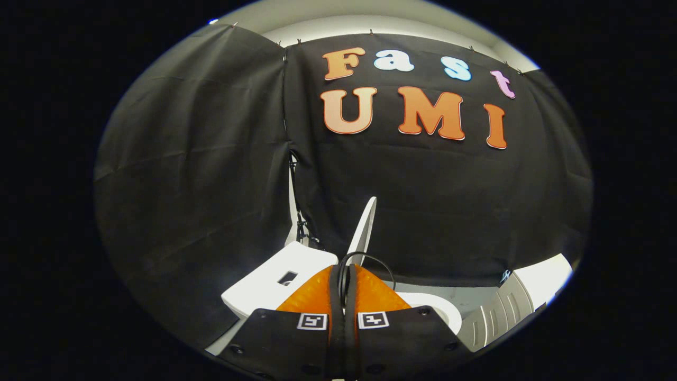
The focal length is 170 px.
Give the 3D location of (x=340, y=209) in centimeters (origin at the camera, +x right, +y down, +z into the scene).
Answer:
(-1.9, 14.4, 129.4)

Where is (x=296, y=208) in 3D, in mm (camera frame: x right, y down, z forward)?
(-416, 157, 1467)

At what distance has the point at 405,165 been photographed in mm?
971

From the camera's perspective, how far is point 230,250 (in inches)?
30.58

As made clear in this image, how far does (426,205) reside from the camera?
39.10 inches

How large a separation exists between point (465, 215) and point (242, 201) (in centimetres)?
138.8

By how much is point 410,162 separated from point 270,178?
92.7cm

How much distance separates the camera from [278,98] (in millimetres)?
998

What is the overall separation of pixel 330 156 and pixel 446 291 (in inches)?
61.79

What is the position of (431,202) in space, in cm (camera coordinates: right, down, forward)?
(55.7, 6.9, 97.2)

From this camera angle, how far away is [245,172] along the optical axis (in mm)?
883

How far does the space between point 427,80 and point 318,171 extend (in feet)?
3.59

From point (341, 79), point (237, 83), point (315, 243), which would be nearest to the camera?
point (237, 83)

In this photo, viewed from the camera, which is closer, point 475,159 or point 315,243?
point 475,159

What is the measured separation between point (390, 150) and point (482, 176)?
2.043ft

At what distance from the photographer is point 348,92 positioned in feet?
3.04

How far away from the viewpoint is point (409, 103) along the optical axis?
811mm

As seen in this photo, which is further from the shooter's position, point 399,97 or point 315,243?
point 315,243

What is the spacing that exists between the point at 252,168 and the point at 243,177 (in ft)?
0.30

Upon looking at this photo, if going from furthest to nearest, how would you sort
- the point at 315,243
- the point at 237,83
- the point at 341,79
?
1. the point at 315,243
2. the point at 341,79
3. the point at 237,83

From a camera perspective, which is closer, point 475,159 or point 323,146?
point 475,159

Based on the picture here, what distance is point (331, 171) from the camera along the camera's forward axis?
121.1 centimetres

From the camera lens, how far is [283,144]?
118.5 cm
